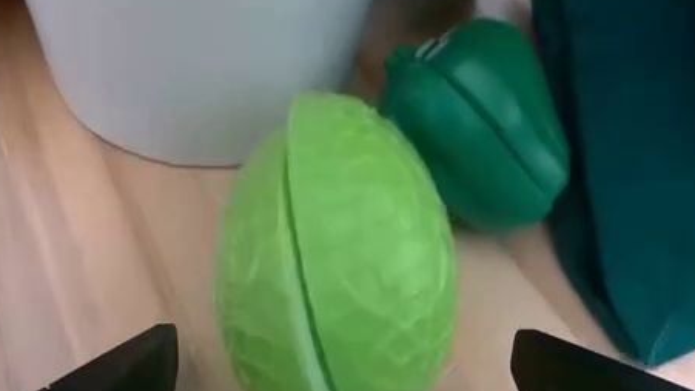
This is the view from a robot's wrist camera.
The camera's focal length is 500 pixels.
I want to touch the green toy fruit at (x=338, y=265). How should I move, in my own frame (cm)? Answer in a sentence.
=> You'd move 0.3cm left, 2.4cm up and 1.2cm back.
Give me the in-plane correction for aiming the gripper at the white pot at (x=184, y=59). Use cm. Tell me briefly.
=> Just 3.6cm left and 6.0cm up.
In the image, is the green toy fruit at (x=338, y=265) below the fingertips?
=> No.
